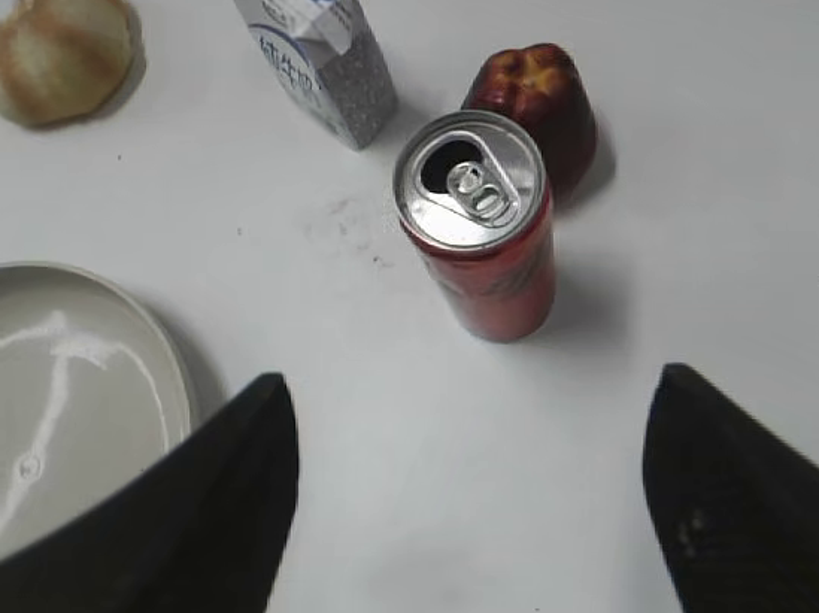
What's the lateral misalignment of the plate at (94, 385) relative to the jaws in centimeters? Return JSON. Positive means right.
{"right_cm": -19}

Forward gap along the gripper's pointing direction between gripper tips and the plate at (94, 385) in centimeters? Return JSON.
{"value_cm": 23}

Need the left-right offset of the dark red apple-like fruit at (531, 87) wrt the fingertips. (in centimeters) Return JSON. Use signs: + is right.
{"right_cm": 3}

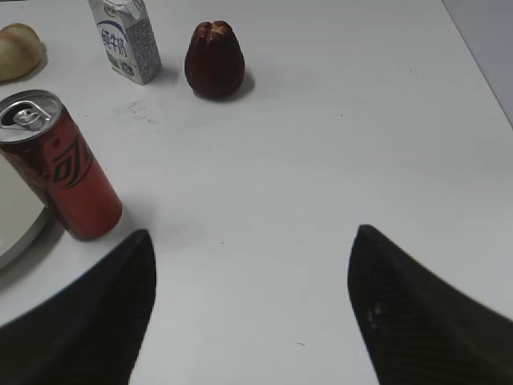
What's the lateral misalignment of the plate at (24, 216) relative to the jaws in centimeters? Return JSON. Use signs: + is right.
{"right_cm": -22}

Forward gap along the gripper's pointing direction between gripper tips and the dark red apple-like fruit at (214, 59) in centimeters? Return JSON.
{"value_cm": 36}

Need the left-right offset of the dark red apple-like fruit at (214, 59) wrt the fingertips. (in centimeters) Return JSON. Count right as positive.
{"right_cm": -4}

